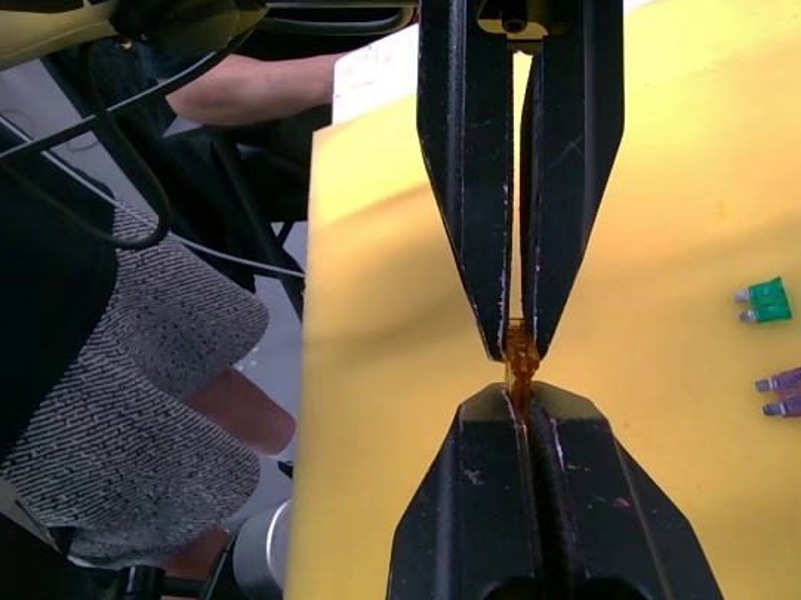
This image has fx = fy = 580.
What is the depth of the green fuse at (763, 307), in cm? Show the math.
Real size ≈ 1.7 cm
Opposite edges: (756, 283), (768, 322)
Apparent size = √((768 - 756)² + (322 - 283)²) = 41 px
Distance = focal length · real size / apparent size = 580 · 1.7 / 41 = 24.0 cm
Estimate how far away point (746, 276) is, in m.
0.250
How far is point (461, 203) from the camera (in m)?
0.091
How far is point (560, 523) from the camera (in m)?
0.064
